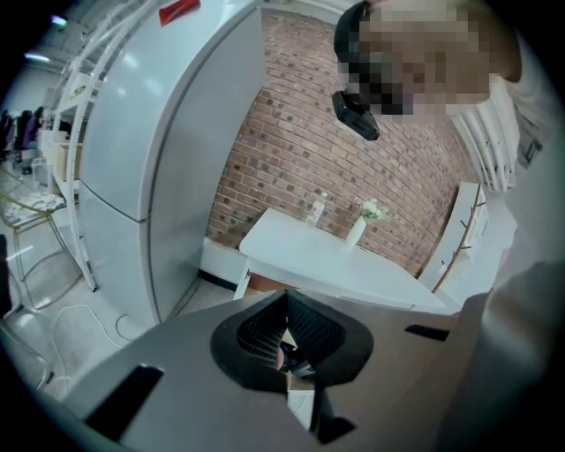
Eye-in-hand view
Operator: The spot at x=311, y=139 and the white table near x=327, y=259: which one is nearer to the camera?
Robot: The white table near x=327, y=259
Operator: What's the distance from my viewpoint to the spot at x=196, y=112 in cm? Roughly is fine.
Robot: 29 cm
Operator: Compared with the spot at x=388, y=280, is the spot at x=194, y=260 closer to the camera? (yes/no)
Robot: No
Operator: depth of the spot at x=202, y=230
(in cm) Roughly is fine.
Robot: 76 cm
Operator: What's the difference between how far the spot at x=344, y=244 is and how far the spot at x=365, y=289 is from the camera in cm? Roughly is fine.
Robot: 42 cm
Operator: What's the length of the vector from the spot at x=194, y=260 to the white table near x=327, y=259 in cm? Roughly is fine.
Robot: 82 cm
